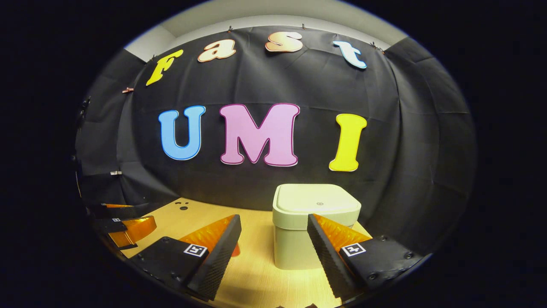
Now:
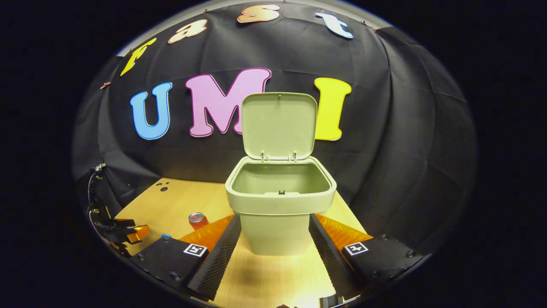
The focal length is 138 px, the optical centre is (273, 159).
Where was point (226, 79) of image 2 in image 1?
[259, 111]
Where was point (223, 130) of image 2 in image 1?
[254, 160]
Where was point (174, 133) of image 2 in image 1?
[204, 157]
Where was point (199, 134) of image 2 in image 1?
[230, 162]
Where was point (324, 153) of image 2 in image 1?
[343, 183]
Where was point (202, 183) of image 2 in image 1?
[224, 207]
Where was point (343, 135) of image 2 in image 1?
[359, 166]
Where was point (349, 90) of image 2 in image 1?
[365, 124]
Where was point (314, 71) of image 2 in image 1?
[335, 107]
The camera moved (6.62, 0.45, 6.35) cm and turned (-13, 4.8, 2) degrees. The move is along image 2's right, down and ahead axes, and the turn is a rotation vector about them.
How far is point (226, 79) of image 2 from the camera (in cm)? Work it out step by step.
In image 1: (259, 111)
Lens distortion: too large to triangulate
Estimated depth ≈ 42.1 cm
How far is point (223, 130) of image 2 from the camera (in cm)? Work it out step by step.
In image 1: (254, 160)
Lens distortion: too large to triangulate
Estimated depth ≈ 52.9 cm
